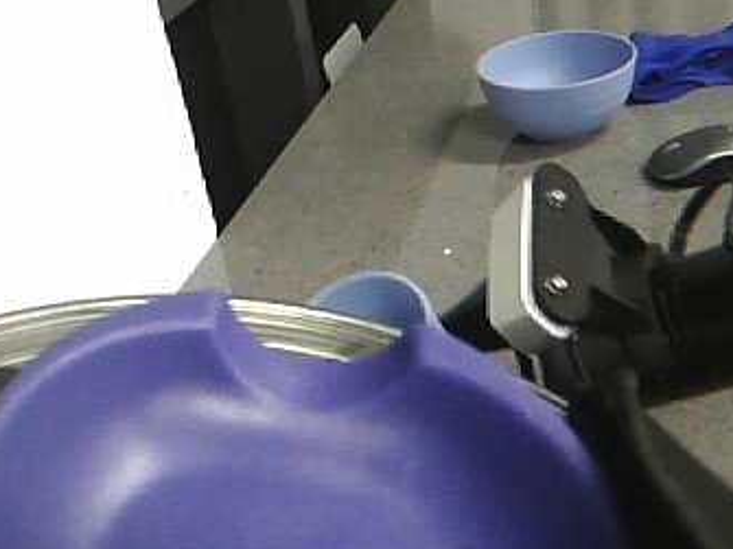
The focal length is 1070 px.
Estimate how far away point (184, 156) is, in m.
0.903
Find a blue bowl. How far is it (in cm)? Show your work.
Position in the image: (552, 97)
Edge pixels: (482, 86), (631, 86)
Apparent size = 631 − 482 = 149 px
Real size ≈ 13.0 cm
Distance from the camera = focal length × real size ÷ apparent size = 1070 × 13.0 ÷ 149 = 93.4 cm
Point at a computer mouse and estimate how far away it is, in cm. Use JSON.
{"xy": [707, 156], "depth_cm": 86.7}
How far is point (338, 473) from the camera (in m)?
0.092
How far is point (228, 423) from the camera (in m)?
0.095
